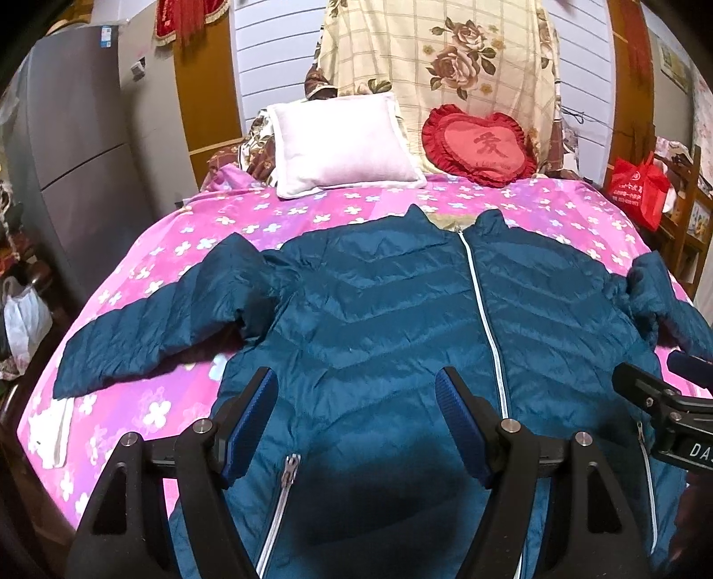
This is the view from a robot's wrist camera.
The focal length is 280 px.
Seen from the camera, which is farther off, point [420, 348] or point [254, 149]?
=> point [254, 149]
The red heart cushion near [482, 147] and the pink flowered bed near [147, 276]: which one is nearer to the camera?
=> pink flowered bed
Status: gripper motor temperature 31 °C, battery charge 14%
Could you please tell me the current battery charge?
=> It is 14%.
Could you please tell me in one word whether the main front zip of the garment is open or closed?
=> Closed
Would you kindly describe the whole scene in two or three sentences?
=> A dark teal quilted jacket is spread out on a bed with a pink, flower-patterned sheet, and black gripper jaws reach in from the bottom and right of the view. A pale pillow and a red heart-shaped cushion rest at the back of the bed, in front of a cream cloth printed with roses. A tall grey cabinet or fridge stands on the left, and a red bag and a wooden chair are on the right.
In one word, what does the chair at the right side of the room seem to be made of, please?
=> Wood
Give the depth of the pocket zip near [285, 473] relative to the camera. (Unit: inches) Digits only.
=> 6.7
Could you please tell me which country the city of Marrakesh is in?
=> Marrakesh is in Morocco.
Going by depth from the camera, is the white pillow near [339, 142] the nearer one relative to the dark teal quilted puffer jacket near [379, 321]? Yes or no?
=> no
